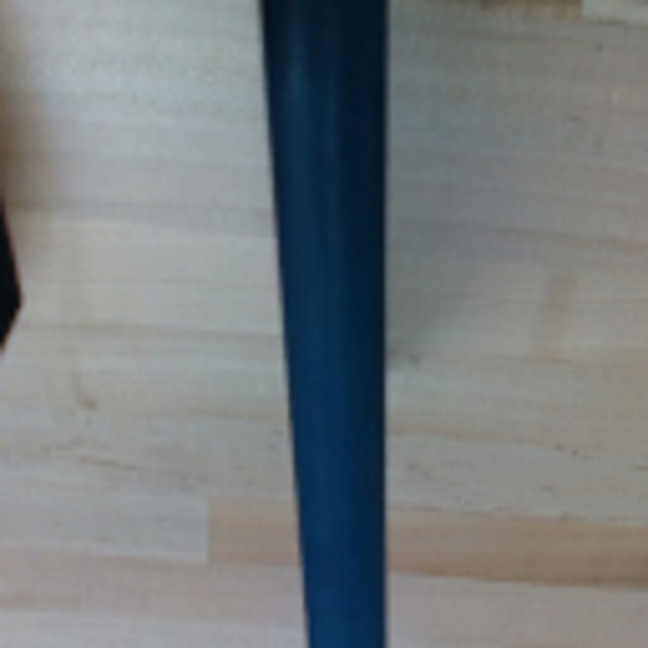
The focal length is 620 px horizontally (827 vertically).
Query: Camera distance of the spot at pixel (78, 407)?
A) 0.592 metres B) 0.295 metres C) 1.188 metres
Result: B)
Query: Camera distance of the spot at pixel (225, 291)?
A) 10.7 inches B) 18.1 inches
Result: A)
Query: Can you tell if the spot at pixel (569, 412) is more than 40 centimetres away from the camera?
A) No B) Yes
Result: A)
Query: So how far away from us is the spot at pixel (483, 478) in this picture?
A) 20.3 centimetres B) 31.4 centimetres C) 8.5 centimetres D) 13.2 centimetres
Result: B)
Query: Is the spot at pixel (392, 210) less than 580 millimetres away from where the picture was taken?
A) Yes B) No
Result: A)
